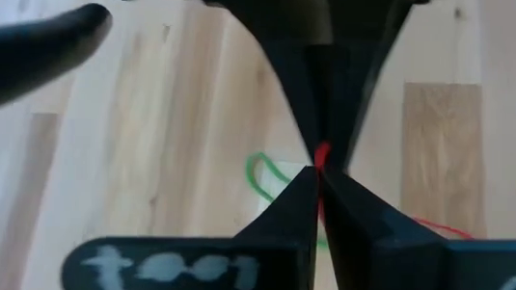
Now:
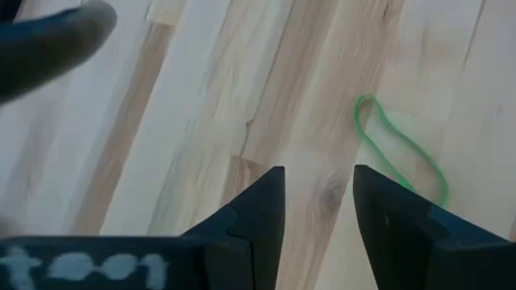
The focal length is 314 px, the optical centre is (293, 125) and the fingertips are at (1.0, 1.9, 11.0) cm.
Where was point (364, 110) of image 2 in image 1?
[257, 166]
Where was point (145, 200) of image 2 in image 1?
out of view
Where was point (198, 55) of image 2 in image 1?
[91, 139]
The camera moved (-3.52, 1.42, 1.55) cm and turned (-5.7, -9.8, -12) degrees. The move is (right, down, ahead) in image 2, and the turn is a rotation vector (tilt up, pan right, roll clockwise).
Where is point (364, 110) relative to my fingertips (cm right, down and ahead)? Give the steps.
Same point in image 1: (257, 166)
Lens distortion: small
With the camera's turn undone = (257, 166) rotated by (5.7, 9.8, 12) degrees = (306, 132)
Disparity in x = 306 − 364 = -58 px
Pixels from centre = 306 − 293 = 13 px
Depth = (focal length × move right − pixels from centre × move ahead) / disparity = (314 × (-3.52) − 13 × 1.55) / (-58) = (-1105.28 − 20.15) / (-58) = -1125.43 / (-58) = 19.4 cm
Right of the camera = (x − centre x) × depth / focal length = (364 − 293) × 19.4 / 314 = 4.4 cm
Down from the camera = (y − centre y) × depth / focal length = (110 − 125) × 19.4 / 314 = -0.9 cm
From the fingertips = (right, down, depth) − fingertips = (4.4, -0.9, 19.4) − (1.0, 1.9, 11.0) = (3.4, -2.8, 8.4) cm
Would the fingertips close on that exact spot? no
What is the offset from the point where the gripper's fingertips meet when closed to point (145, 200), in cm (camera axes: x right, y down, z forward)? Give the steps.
Same point in image 1: out of view, so can't triangulate
Depth by eye ≈ 23.8 cm
Right of the camera = (x − centre x) × depth / focal length = (145 − 293) × 23.8 / 314 = -11.2 cm
Down from the camera = (y − centre y) × depth / focal length = (200 − 125) × 23.8 / 314 = 5.7 cm
From the fingertips = (right, down, depth) − fingertips = (-11.2, 5.7, 23.8) − (1.0, 1.9, 11.0) = (-12.2, 3.8, 12.8) cm
Would the fingertips close on that exact spot? no
